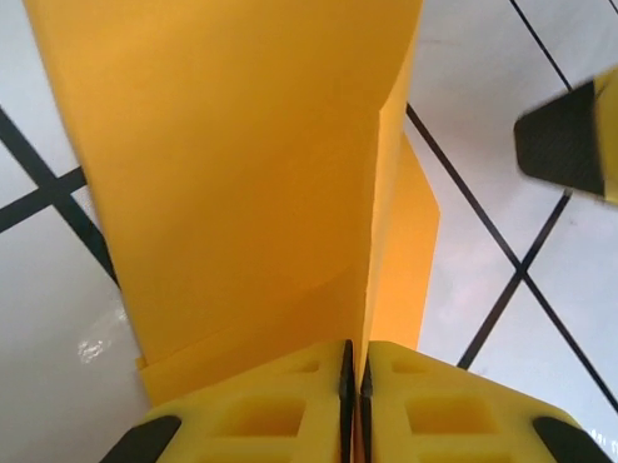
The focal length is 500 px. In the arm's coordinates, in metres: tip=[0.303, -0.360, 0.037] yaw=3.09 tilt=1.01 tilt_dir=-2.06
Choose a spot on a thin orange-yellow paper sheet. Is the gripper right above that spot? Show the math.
Thin orange-yellow paper sheet: at (225, 58)
Going straight down, the gripper lands at: (291, 369)
Gap right in the picture ≈ -0.025 m
Gap up in the picture ≈ 0.076 m
Picture right, in the arm's axes = (cos(yaw), sin(yaw)) = (cos(3.09), sin(3.09)) = (-0.999, 0.052)
Picture up, in the arm's axes = (-sin(yaw), cos(yaw)) = (-0.052, -0.999)
Move = gap right * picture right + gap up * picture up = -0.025 * (-0.999, 0.052) + 0.076 * (-0.052, -0.999) = (0.021, -0.077) m
Goal = tip + move = (0.303, -0.360) + (0.021, -0.077) = (0.324, -0.437) m
Distance to move = sqrt(0.021^2 + (-0.077)^2) = 0.080 m
Lined up (within 0.02 m)? 0.080 >= 0.02, so no
